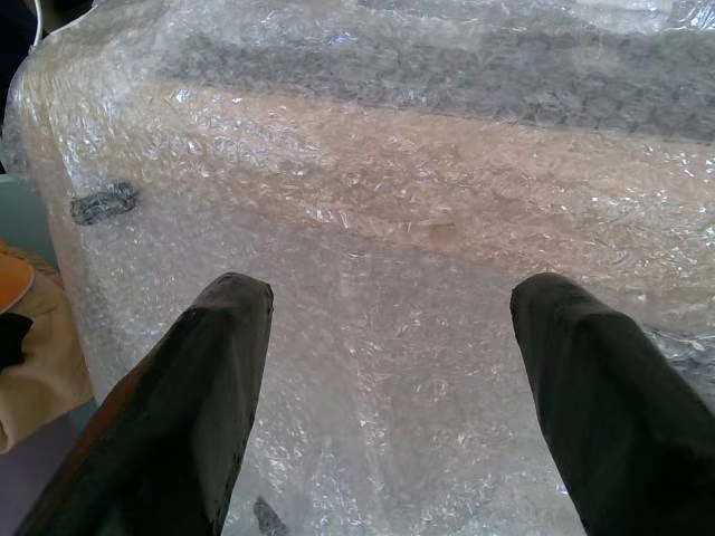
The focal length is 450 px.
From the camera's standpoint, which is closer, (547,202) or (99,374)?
(547,202)

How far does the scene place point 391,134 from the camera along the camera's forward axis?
17.4cm

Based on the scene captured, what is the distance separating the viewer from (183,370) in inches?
2.46

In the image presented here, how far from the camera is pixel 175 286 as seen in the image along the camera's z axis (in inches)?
9.44

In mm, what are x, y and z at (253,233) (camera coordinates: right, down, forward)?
(-47, -13, 208)

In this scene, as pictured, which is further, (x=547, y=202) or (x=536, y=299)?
(x=547, y=202)

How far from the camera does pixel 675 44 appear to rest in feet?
0.489

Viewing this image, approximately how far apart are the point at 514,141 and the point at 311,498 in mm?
228

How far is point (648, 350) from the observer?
0.215 feet

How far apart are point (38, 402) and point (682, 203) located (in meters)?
0.486

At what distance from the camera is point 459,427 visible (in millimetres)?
208

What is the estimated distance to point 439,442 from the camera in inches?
8.53

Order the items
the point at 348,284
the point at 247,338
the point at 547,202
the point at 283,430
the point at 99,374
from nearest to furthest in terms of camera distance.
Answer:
the point at 247,338 < the point at 547,202 < the point at 348,284 < the point at 283,430 < the point at 99,374

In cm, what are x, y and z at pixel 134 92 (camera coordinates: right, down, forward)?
(-10.8, -8.2, 22.0)

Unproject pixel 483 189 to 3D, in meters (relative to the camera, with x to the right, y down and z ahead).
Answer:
(0.045, -0.026, 0.162)

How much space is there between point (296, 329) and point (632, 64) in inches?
6.59

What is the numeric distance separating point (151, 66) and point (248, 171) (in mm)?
75

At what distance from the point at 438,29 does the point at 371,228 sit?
80 millimetres

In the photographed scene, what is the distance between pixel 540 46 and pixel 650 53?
3.5 cm

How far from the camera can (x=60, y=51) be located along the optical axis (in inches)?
9.59

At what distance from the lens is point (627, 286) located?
0.150 m

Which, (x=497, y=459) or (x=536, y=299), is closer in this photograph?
(x=536, y=299)

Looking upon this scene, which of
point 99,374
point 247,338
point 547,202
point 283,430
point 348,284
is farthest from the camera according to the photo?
point 99,374
